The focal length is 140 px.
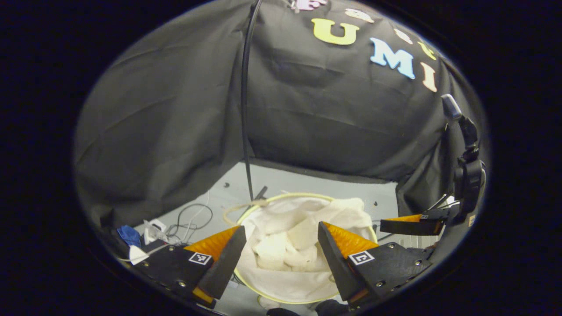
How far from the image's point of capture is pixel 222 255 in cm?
7.5

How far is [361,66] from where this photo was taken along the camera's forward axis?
32.7cm

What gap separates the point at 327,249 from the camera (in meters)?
0.09

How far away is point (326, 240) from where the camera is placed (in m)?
0.10

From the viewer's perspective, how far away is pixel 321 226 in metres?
0.13

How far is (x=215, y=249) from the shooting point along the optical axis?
0.265ft

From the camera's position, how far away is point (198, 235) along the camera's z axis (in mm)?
382

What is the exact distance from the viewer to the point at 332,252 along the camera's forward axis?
80 millimetres

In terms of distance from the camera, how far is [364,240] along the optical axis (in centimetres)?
8.5
